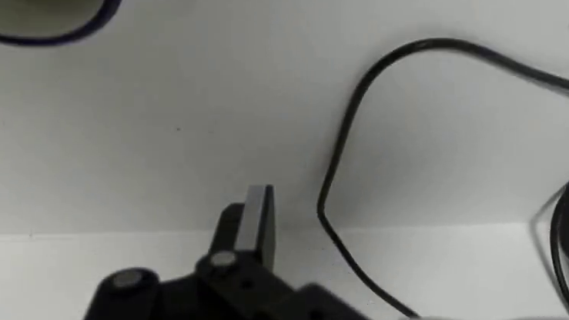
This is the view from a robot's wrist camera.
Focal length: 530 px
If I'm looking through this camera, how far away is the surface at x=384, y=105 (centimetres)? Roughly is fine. About 38 cm.
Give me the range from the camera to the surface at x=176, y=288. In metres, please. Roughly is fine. It's about 0.12 m away.
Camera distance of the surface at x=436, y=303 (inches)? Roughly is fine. Roughly 19 in from the viewpoint.
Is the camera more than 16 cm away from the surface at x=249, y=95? Yes
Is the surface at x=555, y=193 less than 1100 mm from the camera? Yes
